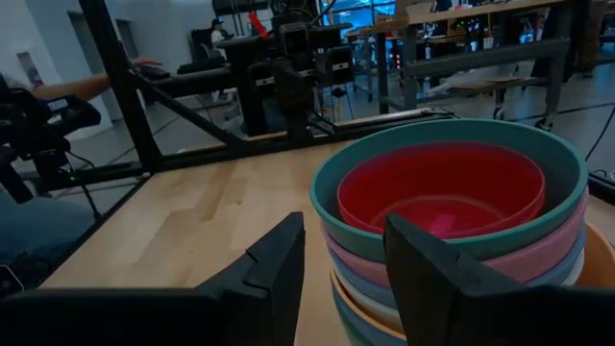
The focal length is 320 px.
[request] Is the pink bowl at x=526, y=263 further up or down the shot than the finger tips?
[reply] down
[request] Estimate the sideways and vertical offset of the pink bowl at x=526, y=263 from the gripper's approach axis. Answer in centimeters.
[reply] 8.5 cm to the right, then 3.1 cm down
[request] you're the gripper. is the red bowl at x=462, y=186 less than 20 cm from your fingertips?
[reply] yes
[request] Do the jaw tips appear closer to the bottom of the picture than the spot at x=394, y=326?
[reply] no
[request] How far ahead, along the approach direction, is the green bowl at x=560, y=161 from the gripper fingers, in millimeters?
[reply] about 70 mm
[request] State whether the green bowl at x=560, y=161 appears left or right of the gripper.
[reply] right
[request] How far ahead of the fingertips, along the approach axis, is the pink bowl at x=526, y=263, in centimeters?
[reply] about 2.0 cm
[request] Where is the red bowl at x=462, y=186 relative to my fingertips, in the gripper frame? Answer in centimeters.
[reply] 10.6 cm to the right, then 3.9 cm down, then 12.5 cm forward
